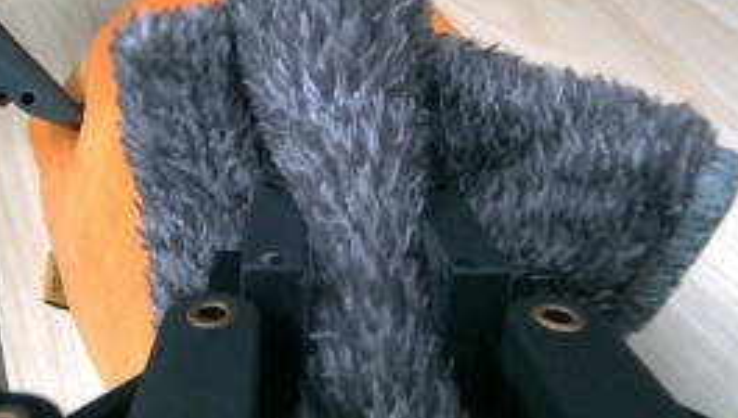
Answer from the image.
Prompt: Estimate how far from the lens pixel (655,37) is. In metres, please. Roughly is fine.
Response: The range from the camera to pixel (655,37) is 0.24m.

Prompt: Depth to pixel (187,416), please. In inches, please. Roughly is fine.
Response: In this image, the depth of pixel (187,416) is roughly 2in.

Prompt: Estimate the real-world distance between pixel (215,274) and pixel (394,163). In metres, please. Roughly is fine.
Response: The distance from pixel (215,274) to pixel (394,163) is 0.03m.

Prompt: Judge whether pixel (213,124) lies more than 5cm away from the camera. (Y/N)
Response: Y.

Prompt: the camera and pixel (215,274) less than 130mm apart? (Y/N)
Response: Y.

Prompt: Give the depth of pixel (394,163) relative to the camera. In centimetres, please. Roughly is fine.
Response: The z-distance from the camera to pixel (394,163) is 8cm.

